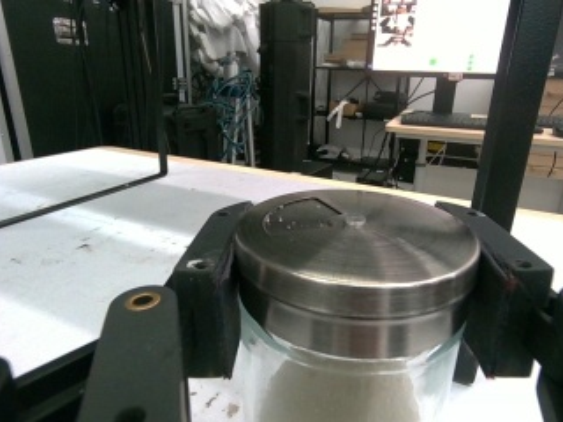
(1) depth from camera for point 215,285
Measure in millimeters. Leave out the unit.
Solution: 70
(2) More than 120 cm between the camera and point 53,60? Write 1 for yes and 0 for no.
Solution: 1
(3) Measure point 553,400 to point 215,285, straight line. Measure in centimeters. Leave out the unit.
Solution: 6.1
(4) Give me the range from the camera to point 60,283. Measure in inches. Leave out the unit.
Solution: 9.7
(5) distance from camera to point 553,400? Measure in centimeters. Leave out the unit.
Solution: 6.1
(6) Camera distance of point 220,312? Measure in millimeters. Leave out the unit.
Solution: 72
